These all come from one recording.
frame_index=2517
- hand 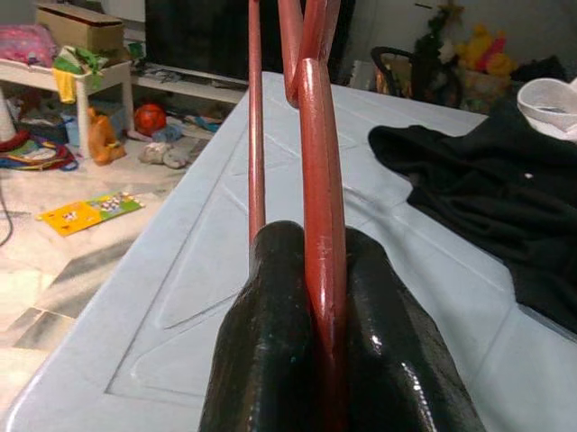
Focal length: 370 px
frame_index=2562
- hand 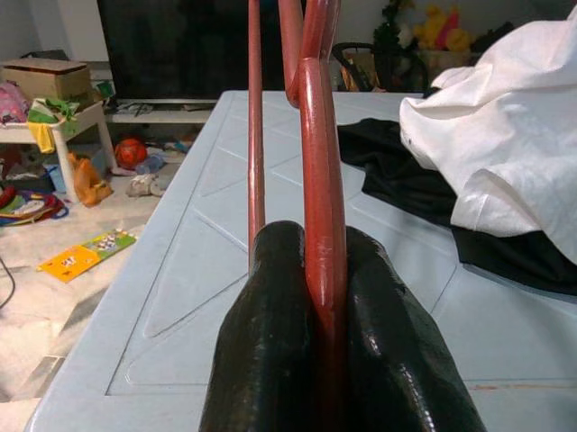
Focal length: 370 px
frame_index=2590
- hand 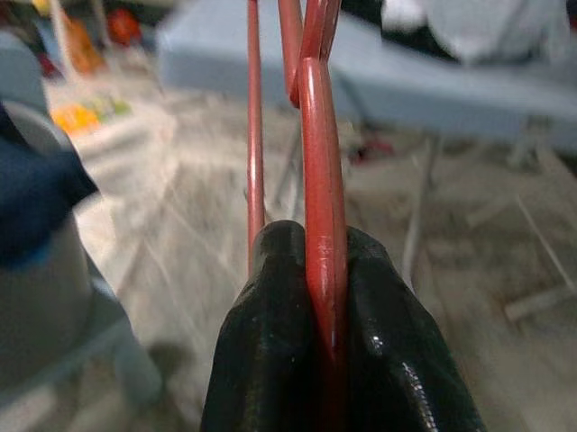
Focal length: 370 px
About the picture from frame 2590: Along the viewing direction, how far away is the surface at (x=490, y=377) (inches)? 36.6 in
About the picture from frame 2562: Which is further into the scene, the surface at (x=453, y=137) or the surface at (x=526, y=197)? the surface at (x=453, y=137)
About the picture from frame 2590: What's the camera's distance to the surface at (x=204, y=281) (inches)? 39.4 in
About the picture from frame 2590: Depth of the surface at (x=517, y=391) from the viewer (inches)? 36.1 in
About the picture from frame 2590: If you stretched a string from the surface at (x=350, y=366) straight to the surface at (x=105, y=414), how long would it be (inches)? 36.3 in
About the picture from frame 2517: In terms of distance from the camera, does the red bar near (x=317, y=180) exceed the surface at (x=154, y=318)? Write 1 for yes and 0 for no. 0
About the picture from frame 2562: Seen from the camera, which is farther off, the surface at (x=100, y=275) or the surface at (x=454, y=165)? the surface at (x=100, y=275)
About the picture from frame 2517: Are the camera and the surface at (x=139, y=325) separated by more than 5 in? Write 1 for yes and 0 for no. 1
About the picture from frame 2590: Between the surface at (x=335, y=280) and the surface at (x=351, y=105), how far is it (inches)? 11.8 in
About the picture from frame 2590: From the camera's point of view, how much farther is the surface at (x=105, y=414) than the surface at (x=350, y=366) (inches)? 28.5 in
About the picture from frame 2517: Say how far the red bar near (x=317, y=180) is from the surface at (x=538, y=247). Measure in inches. 9.4 in
